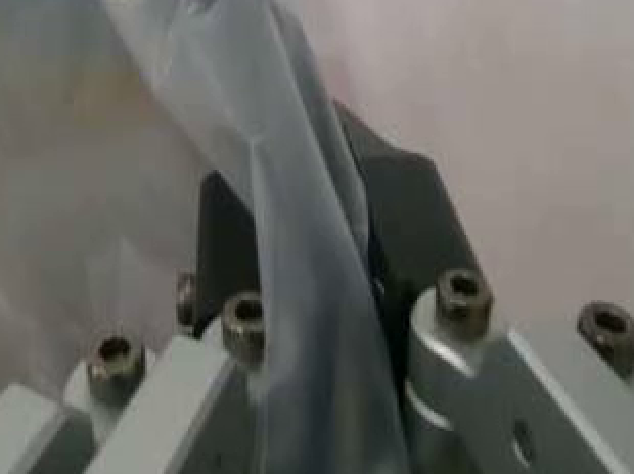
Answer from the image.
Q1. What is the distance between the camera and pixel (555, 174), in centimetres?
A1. Pixel (555, 174) lies at roughly 39.1 centimetres from the camera.

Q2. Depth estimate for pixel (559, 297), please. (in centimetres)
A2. The distance between the lens and pixel (559, 297) is 41.4 centimetres.

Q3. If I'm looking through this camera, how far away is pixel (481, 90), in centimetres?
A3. Pixel (481, 90) lies at roughly 37.9 centimetres from the camera.

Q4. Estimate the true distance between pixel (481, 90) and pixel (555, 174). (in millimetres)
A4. The straight-line distance between pixel (481, 90) and pixel (555, 174) is 55 millimetres.

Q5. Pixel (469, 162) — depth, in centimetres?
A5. Along the camera's viewing axis, pixel (469, 162) is 39.3 centimetres out.

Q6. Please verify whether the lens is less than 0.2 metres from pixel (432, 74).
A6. No.

